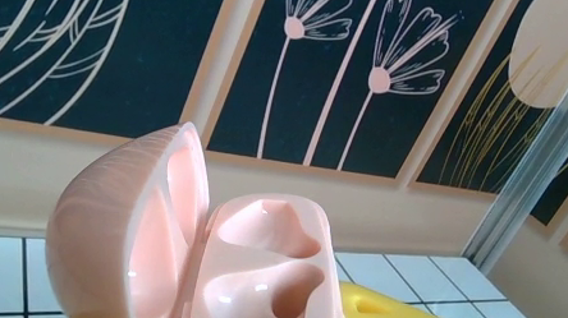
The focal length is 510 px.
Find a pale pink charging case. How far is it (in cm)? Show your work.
Location: (239, 287)
Edges: (50, 275), (335, 275)
Apparent span = 335 - 50 = 285 px
Physical span ≈ 3.9 cm
Depth = focal length * physical span / apparent span = 510 * 3.9 / 285 = 7.0 cm
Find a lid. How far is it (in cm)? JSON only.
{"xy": [128, 220], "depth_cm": 6.0}
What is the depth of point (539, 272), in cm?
82.4
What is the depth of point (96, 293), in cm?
5.6
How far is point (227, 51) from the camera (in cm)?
53.6
